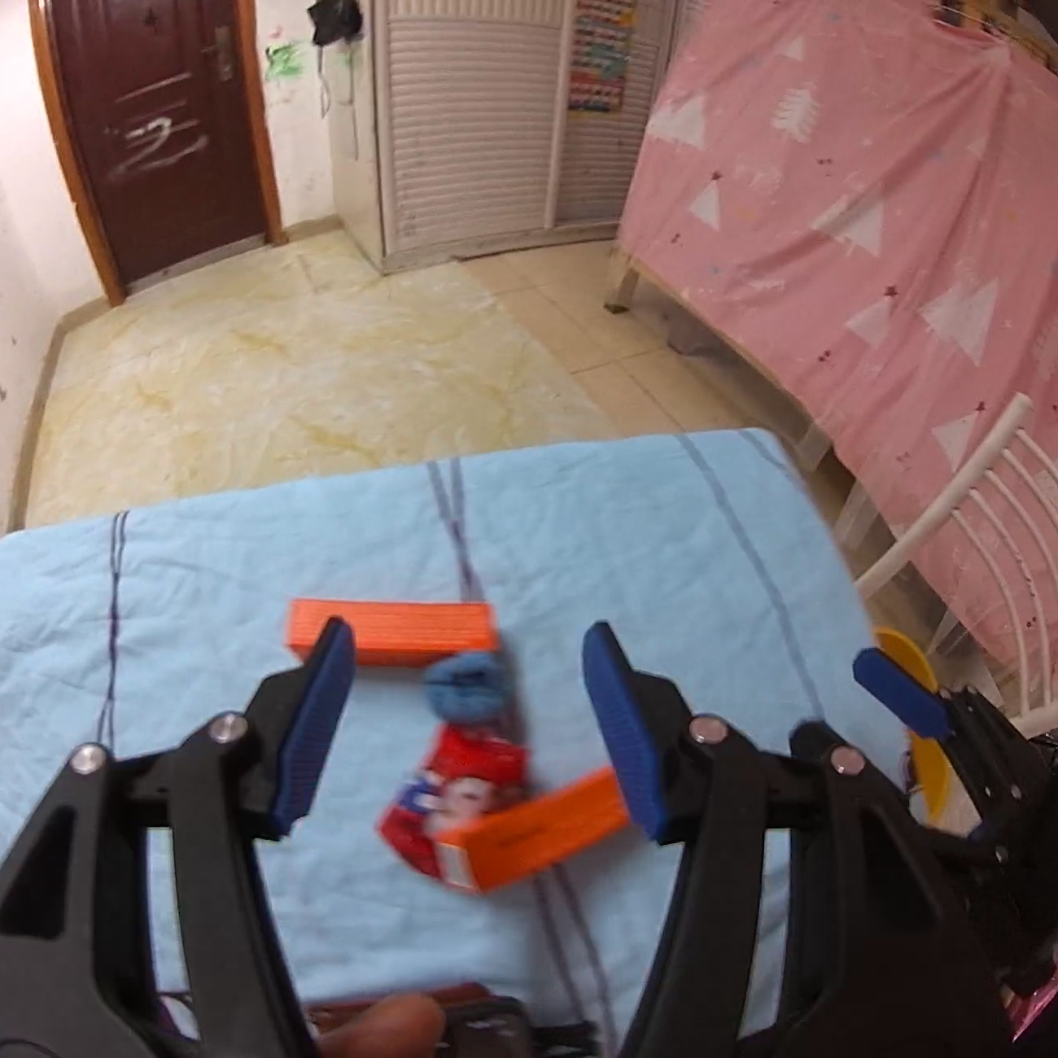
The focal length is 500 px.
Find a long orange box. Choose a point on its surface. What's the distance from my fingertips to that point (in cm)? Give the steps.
Where the fingertips would meet: pixel (466, 645), depth ≈ 13.1 cm
Long orange box: pixel (395, 631), depth ≈ 21.1 cm
Ahead = object depth - fingertip depth = 21.1 - 13.1 = 8.0 cm
Right of the fingertips ≈ -3.1 cm
Down from the fingertips ≈ 1.6 cm
Distance = √(ahead² + right² + down²) = √(8.0² + (-3.1)² + 1.6²) = 8.7 cm
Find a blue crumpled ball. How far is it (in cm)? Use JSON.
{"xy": [470, 688], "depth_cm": 19.5}
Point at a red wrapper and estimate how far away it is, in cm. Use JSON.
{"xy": [461, 782], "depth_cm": 17.0}
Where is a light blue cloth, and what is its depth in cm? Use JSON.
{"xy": [623, 522], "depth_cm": 27.5}
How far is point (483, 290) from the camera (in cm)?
176.7
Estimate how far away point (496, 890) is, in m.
0.167
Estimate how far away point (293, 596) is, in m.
0.242
